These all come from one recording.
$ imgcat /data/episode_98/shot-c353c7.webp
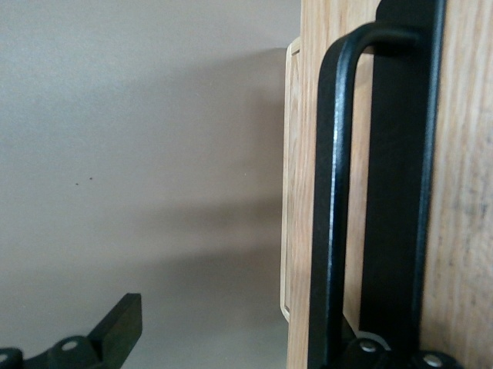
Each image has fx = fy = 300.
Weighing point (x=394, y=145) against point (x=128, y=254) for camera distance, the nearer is point (x=394, y=145).
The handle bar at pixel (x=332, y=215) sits 10.2 centimeters from the camera.
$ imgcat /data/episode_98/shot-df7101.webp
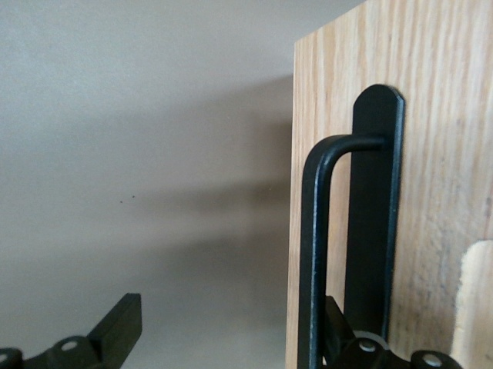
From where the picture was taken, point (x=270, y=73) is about 35.8 centimeters away.
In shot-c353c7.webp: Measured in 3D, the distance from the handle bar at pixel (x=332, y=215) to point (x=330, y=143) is 2.5 centimeters.
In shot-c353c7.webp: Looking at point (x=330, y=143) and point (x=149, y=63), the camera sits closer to point (x=330, y=143).
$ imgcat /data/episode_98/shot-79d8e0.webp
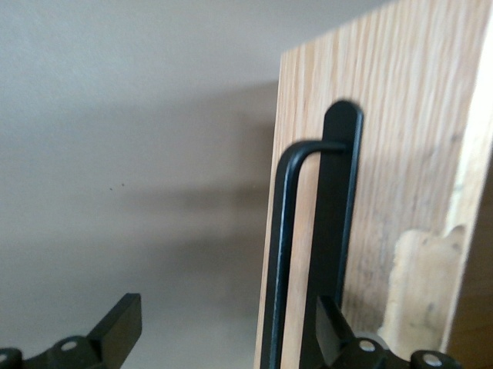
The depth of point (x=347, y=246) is 16.5 centimeters.
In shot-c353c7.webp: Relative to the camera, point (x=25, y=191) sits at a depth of 28.5 centimeters.
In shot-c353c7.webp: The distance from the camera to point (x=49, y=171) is 28.9 centimeters.
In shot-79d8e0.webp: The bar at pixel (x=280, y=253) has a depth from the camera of 16.2 centimeters.
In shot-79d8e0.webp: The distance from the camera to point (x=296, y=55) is 22.1 centimeters.
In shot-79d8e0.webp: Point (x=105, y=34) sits 31.4 centimeters from the camera.
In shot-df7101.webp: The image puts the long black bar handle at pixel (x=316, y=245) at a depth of 13.0 centimeters.
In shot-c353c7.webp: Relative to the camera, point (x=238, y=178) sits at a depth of 35.1 centimeters.
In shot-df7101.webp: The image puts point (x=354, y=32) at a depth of 16.8 centimeters.
